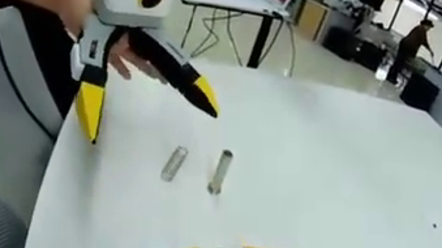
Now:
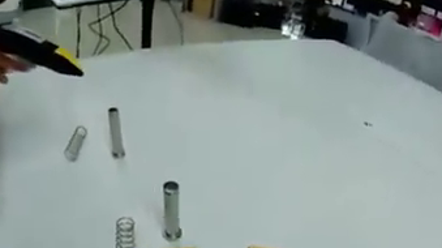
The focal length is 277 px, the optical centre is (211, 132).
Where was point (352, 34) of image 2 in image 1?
[441, 101]
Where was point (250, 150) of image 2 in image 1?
[331, 224]
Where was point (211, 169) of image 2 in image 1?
[294, 234]
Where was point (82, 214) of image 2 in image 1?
[167, 243]
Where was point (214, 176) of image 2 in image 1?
[295, 243]
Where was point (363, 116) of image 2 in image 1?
[432, 214]
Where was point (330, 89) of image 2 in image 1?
[413, 173]
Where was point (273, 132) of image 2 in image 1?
[355, 210]
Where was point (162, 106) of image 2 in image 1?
[263, 146]
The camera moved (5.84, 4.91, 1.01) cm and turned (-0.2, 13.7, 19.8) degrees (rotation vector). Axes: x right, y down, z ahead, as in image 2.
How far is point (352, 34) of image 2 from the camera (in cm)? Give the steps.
Match in image 1: (441, 101)
Lens distortion: too large to triangulate
Estimated depth ≈ 366.4 cm
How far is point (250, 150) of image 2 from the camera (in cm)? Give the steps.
Match in image 1: (331, 224)
Lens distortion: too large to triangulate
Estimated depth ≈ 34.5 cm
